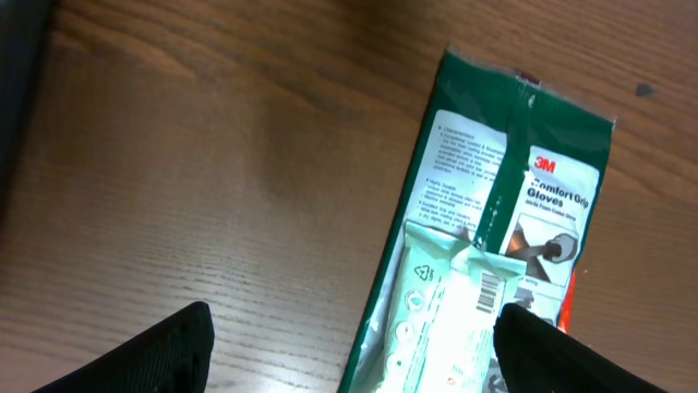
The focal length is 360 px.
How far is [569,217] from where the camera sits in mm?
241

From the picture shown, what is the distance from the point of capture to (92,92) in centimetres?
20.3

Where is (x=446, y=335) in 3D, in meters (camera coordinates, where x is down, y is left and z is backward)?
(0.085, -0.057, -0.215)

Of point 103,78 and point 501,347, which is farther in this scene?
point 103,78

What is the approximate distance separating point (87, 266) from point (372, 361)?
183 mm

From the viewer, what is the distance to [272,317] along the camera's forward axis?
0.747ft

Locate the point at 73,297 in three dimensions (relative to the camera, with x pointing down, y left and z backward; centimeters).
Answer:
(6.0, 16.5, -20.7)

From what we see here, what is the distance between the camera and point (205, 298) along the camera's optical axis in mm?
220

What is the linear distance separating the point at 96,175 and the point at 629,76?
37.5 centimetres

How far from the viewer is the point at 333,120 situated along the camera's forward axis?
0.750 feet

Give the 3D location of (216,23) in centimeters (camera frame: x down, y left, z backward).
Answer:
(-10.5, 8.3, -21.4)

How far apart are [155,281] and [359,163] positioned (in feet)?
0.478

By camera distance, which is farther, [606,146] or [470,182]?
[606,146]

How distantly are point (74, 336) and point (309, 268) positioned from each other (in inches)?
5.65

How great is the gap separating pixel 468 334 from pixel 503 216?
7.9 cm

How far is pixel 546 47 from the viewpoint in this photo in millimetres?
253

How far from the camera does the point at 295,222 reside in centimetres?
22.7

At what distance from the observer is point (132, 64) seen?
0.206 metres

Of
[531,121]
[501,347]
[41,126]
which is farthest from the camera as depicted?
[531,121]

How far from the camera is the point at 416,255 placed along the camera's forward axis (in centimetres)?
21.7

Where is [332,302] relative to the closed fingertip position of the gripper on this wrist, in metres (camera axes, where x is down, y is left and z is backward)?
(0.037, 0.012, -0.139)

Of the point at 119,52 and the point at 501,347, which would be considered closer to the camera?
the point at 501,347

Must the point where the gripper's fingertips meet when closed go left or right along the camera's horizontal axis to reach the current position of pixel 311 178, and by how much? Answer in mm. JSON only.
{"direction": "left", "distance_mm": 25}

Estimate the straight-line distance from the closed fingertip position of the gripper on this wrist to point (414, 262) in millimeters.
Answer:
127

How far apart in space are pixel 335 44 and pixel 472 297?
18.1 cm

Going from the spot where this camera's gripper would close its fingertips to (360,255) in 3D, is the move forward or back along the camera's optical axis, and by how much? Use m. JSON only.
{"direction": "forward", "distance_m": 0.141}

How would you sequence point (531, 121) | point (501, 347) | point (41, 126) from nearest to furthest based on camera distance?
1. point (501, 347)
2. point (41, 126)
3. point (531, 121)
